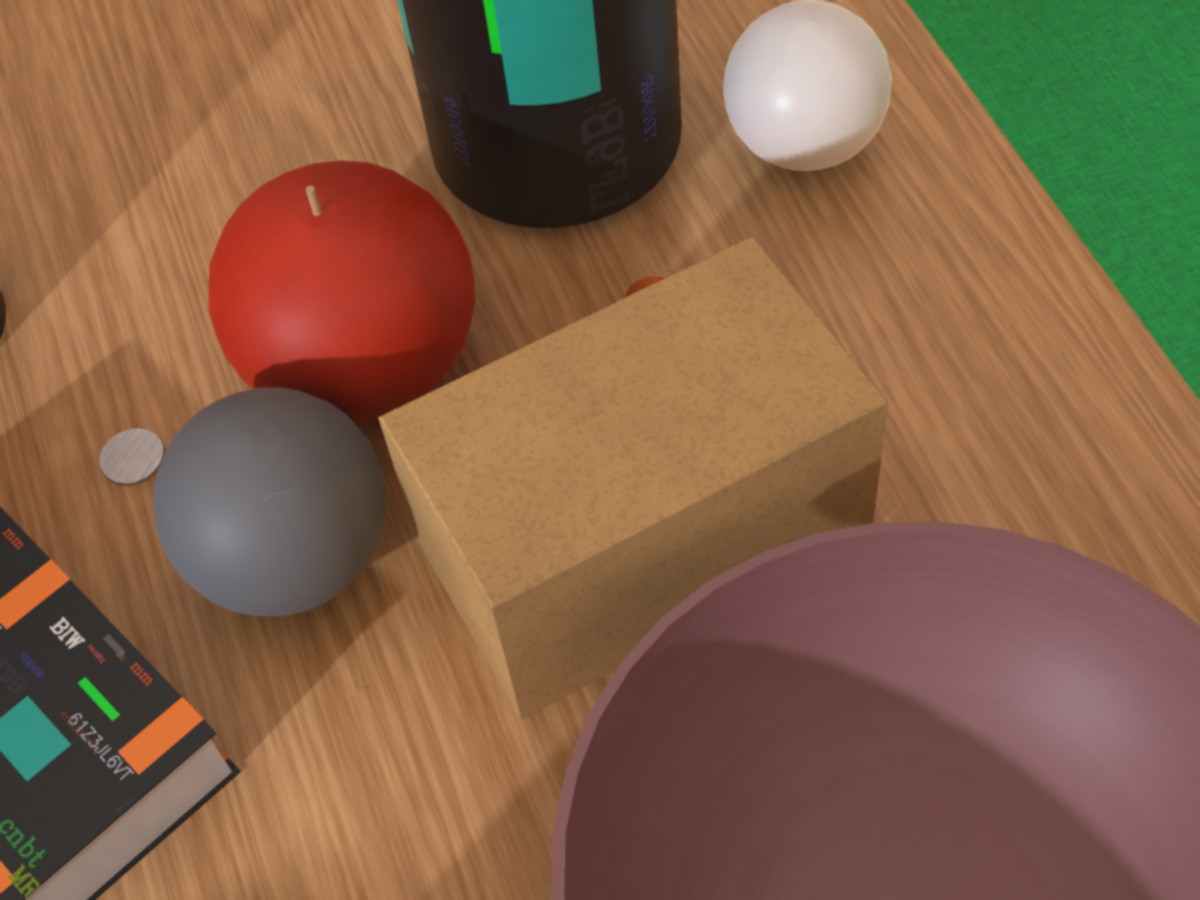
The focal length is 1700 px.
depth from camera for the spot at (1091, 697)
Report lengths in inches. 17.8 in.
What's the camera depth reading for the spot at (740, 707) (inches)? 18.2 in.
Compare the depth of the coin at (131, 457) and the box at (634, 465). Which is farther? The coin.
Order the ball at (269, 502) and the spot at (648, 103) by distance to the camera: which is closest? The ball at (269, 502).
How far off is the coin at (131, 457) from the box at (634, 465) (inches)? 7.4 in.
In this picture, how far from the camera is the spot at (2, 103) (inches)? 25.3 in.
